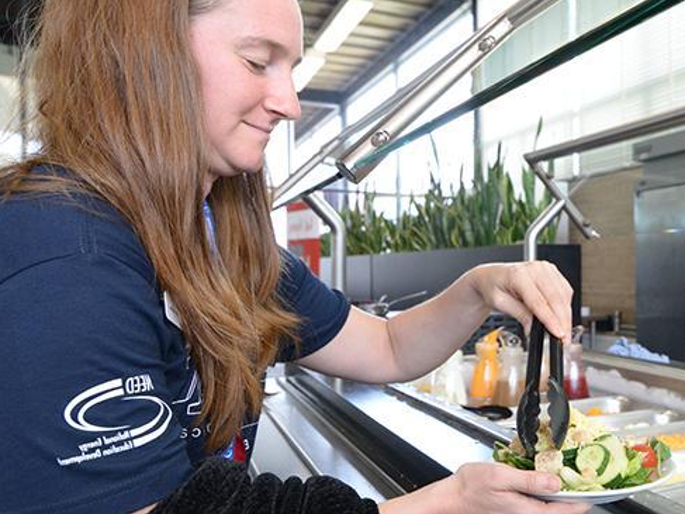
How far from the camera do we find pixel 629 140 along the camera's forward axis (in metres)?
1.40

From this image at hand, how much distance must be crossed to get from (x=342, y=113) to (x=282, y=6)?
8333 mm

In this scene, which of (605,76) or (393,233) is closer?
(393,233)

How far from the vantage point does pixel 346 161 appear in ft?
3.46

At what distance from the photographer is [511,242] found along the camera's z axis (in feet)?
8.83

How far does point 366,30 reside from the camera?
23.7 ft

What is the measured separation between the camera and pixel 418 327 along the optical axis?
1.29 m

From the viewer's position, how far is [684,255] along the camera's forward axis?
3.79 meters

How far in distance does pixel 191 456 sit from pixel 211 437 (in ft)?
0.12

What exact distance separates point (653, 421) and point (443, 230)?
167 centimetres

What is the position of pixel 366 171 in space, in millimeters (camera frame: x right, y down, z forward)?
(44, -157, 1119)

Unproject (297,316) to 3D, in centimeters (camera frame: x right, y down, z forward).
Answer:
(-9, 12, 121)

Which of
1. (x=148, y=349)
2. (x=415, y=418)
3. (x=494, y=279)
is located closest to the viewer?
(x=148, y=349)

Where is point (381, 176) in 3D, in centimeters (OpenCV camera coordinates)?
(20, -40, 308)

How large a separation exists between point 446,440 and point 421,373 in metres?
0.21

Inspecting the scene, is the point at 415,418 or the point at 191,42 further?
the point at 415,418

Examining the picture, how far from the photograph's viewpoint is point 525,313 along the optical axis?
1.00 metres

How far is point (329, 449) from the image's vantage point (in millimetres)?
1375

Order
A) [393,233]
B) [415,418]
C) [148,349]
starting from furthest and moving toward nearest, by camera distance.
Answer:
[393,233] > [415,418] > [148,349]

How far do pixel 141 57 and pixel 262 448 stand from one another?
3.28 ft

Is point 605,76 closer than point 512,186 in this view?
No

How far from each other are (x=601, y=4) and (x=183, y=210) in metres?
0.61

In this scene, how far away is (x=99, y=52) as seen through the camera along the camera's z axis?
2.53ft
